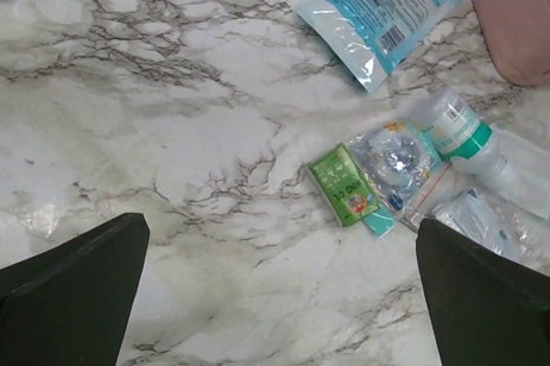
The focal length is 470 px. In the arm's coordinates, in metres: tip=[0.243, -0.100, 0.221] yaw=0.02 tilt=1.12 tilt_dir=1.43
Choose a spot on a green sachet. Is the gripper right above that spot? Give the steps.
Green sachet: pixel (345, 187)
Where the gripper would land: (195, 256)
Gap right in the image ≈ 0.110 m
Gap up in the image ≈ 0.054 m
Image right, in the arm's axes = (cos(yaw), sin(yaw)) = (cos(0.02), sin(0.02)) = (1.000, 0.020)
Image up, in the arm's axes = (-sin(yaw), cos(yaw)) = (-0.020, 1.000)
Move = gap right × image right + gap up × image up = 0.110 × (1.000, 0.020) + 0.054 × (-0.020, 1.000) = (0.109, 0.056) m
Target = tip + move = (0.243, -0.100) + (0.109, 0.056) = (0.352, -0.044) m
Length of the move = √(0.109² + 0.056²) = 0.123 m
Lined up (within 0.02 m)? 0.123 ≥ 0.02, so no
